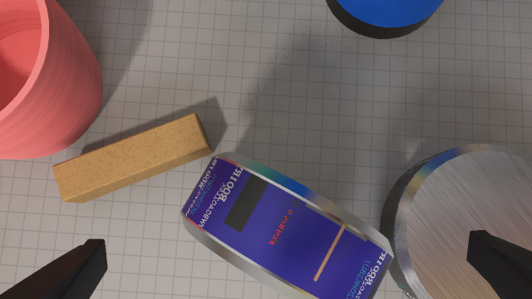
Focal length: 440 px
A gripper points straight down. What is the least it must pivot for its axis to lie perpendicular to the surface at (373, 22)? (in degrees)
89

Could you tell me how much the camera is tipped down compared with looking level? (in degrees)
81

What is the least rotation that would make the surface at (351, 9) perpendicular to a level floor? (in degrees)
0

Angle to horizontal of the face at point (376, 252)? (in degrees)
45

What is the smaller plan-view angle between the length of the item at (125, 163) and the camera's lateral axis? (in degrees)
21

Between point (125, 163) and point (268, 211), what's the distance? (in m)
0.09

